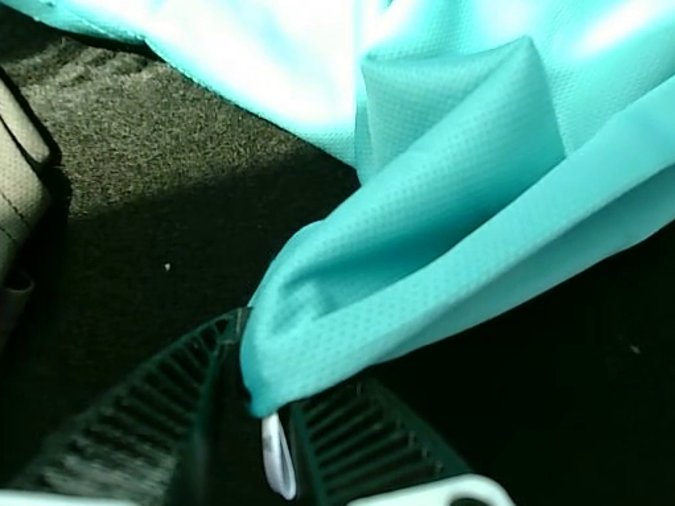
Question: need distance the point at (322, 25) to the point at (152, 416)
Answer in m. Roughly is fine.
Answer: Around 0.12 m

Question: So how far away from us is the point at (152, 416) in this picture? Answer in m. Roughly is fine.
Answer: Around 0.09 m

Question: Report the depth value at the point at (58, 40). Answer in m. Roughly is fine.
Answer: Around 0.18 m

Question: So how far away from us is the point at (60, 348) in this picture? Answer in m. Roughly is fine.
Answer: Around 0.20 m

Question: From this vantage point, how far off is the point at (322, 25)? Answer in m. Roughly is fine.
Answer: Around 0.16 m

